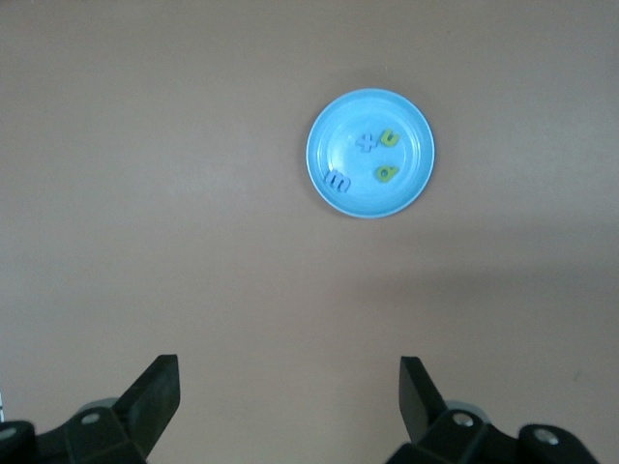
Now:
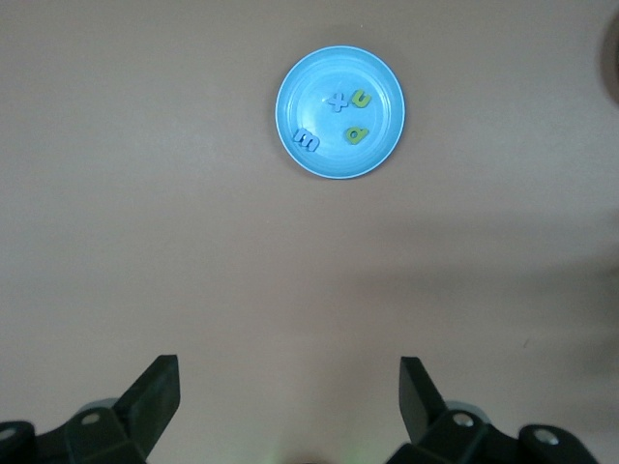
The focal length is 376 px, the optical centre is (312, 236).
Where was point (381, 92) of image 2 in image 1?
[409, 130]
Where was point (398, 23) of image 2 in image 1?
[424, 63]
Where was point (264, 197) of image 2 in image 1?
[297, 238]
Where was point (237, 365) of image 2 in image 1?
[274, 406]
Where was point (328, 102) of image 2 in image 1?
[357, 143]
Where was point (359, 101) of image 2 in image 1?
[387, 141]
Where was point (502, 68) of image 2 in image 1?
[530, 100]
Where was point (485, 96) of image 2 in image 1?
[514, 129]
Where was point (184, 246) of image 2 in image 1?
[220, 287]
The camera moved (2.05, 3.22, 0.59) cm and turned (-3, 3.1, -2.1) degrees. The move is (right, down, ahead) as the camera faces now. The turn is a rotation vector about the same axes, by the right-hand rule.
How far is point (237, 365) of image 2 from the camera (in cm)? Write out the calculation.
Match in image 1: (274, 406)
Lens distortion: small
Without the rotation = (274, 406) rotated by (3, -3.1, 2.1) degrees = (249, 382)
Disparity in y = 382 − 365 = 17 px
Pixels from centre = 382 − 236 = 146 px
Depth = (focal length × move down − pixels from centre × move ahead) ÷ disparity = (376 × 3.22 − 146 × 0.59) ÷ 17 = (1210.72 − 86.14) ÷ 17 = 1124.58 ÷ 17 = 66.2 cm
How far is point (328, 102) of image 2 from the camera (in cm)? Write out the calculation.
Match in image 1: (357, 143)
Lens distortion: small
Without the rotation = (357, 143) rotated by (3, -3.1, 2.1) degrees = (341, 124)
Disparity in y = 124 − 102 = 22 px
Pixels from centre = 124 − 236 = -112 px
Depth = (focal length × move down − pixels from centre × move ahead) ÷ disparity = (376 × 3.22 − (-112) × 0.59) ÷ 22 = (1210.72 − (-66.08)) ÷ 22 = 1276.8 ÷ 22 = 58.0 cm
